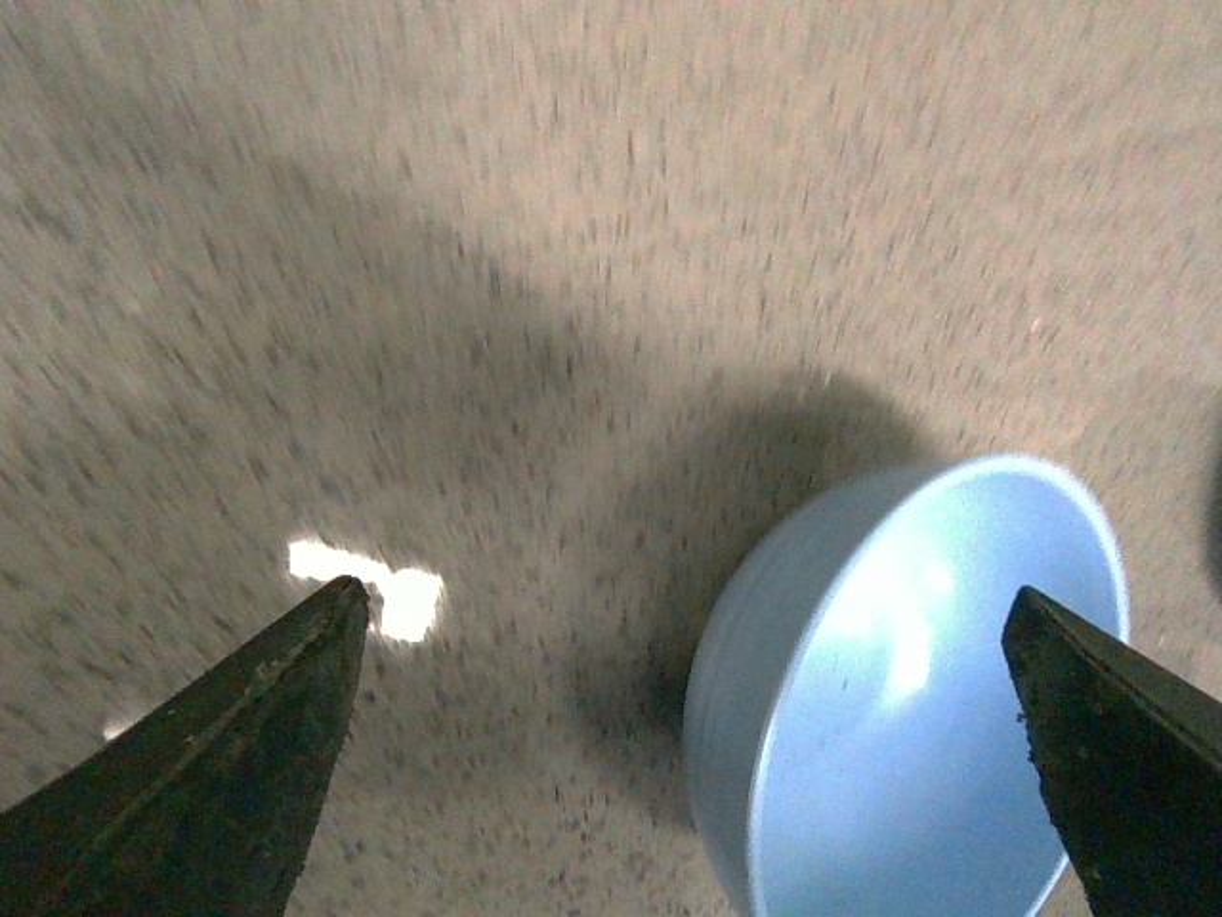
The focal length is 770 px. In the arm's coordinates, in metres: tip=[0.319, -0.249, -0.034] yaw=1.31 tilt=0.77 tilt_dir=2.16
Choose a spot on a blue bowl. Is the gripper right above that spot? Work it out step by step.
Blue bowl: pixel (863, 778)
Where the gripper would land: (484, 562)
Gap right in the picture ≈ 0.112 m
Gap up in the picture ≈ -0.062 m
Picture right, in the arm's axes = (cos(yaw), sin(yaw)) = (cos(1.31), sin(1.31)) = (0.258, 0.966)
Picture up, in the arm's axes = (-sin(yaw), cos(yaw)) = (-0.966, 0.258)
Move = gap right * picture right + gap up * picture up = 0.112 * (0.258, 0.966) + (-0.062) * (-0.966, 0.258) = (0.089, 0.092) m
New position = tip + move = (0.319, -0.249) + (0.089, 0.092) = (0.408, -0.157) m
Distance to move = sqrt(0.089^2 + 0.092^2) = 0.128 m
Lined up (within 0.02 m)? 0.128 >= 0.02, so no
